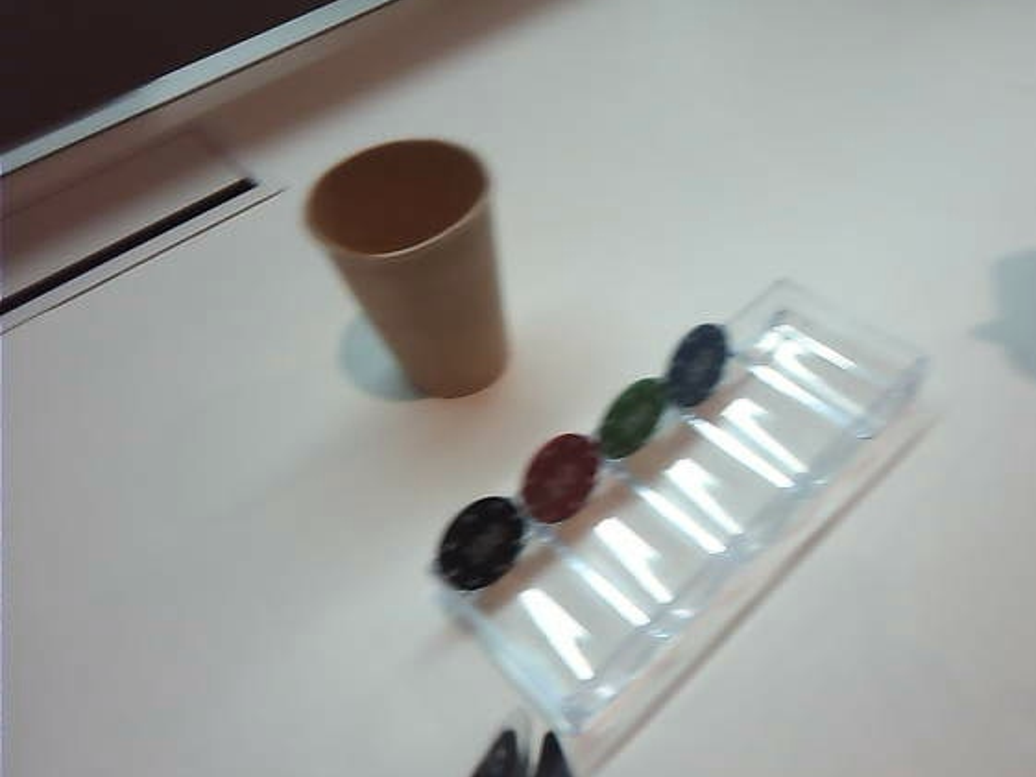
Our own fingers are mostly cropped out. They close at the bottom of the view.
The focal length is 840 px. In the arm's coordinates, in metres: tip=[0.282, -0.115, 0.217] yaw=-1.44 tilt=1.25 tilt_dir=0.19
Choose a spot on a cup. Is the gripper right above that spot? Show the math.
Cup: at (416, 262)
Spot straight below the gripper: below the image
Offset right in the image ~ -0.077 m
Offset up in the image ~ 0.218 m
Image right, in the arm's axes = (cos(yaw), sin(yaw)) = (cos(-1.44), sin(-1.44)) = (0.130, -0.991)
Image up, in the arm's axes = (-sin(yaw), cos(yaw)) = (0.991, 0.130)
Move = offset right * image right + offset up * image up = -0.077 * (0.130, -0.991) + 0.218 * (0.991, 0.130) = (0.206, 0.105) m
New position = tip + move = (0.282, -0.115) + (0.206, 0.105) = (0.488, -0.010) m
Length of the move = sqrt(0.206**2 + 0.105**2) = 0.231 m
Lined up (within 0.02 m)? 0.231 >= 0.02, so no
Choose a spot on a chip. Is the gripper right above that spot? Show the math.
Chip: at (482, 541)
Spot straight below the gripper: below the image
Offset right in the image ~ -0.061 m
Offset up in the image ~ 0.139 m
Image right, in the arm's axes = (cos(yaw), sin(yaw)) = (cos(-1.44), sin(-1.44)) = (0.130, -0.991)
Image up, in the arm's axes = (-sin(yaw), cos(yaw)) = (0.991, 0.130)
Move = offset right * image right + offset up * image up = -0.061 * (0.130, -0.991) + 0.139 * (0.991, 0.130) = (0.130, 0.079) m
New position = tip + move = (0.282, -0.115) + (0.130, 0.079) = (0.412, -0.036) m
Length of the move = sqrt(0.130**2 + 0.079**2) = 0.152 m
Lined up (within 0.02 m)? 0.152 >= 0.02, so no
